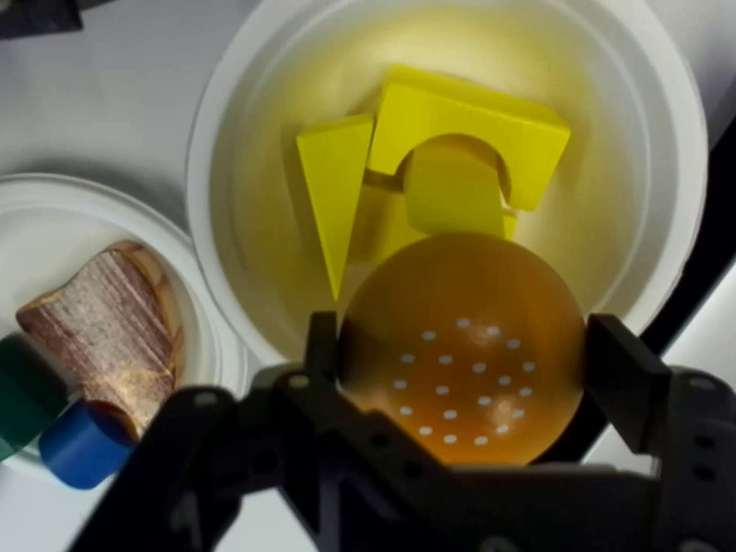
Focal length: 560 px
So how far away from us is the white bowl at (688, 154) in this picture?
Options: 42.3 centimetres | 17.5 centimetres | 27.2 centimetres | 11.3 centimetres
17.5 centimetres

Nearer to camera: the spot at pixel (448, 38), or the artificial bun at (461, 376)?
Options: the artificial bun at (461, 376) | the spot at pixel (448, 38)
the artificial bun at (461, 376)

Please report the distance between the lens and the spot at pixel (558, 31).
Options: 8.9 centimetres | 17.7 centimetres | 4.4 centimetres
17.7 centimetres

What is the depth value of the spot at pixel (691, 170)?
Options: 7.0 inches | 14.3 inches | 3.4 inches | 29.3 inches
7.0 inches

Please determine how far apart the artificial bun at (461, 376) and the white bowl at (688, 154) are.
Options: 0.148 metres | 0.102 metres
0.102 metres

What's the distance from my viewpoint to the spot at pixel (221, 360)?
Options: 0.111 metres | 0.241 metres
0.241 metres

